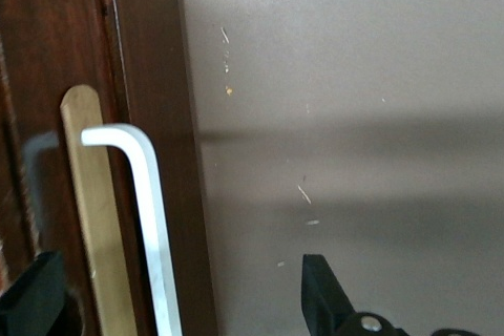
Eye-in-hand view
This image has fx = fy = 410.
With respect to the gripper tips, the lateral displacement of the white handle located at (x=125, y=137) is 2.7cm to the left.
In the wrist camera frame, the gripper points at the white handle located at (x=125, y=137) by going up.
